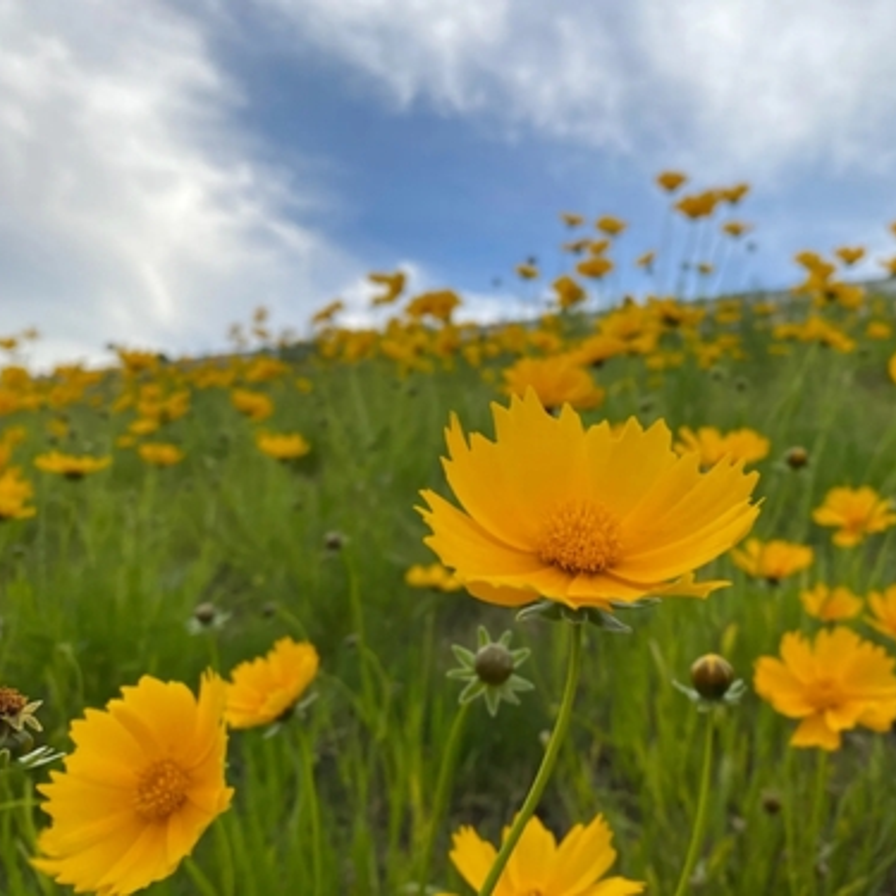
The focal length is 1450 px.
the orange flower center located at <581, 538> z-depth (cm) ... 23
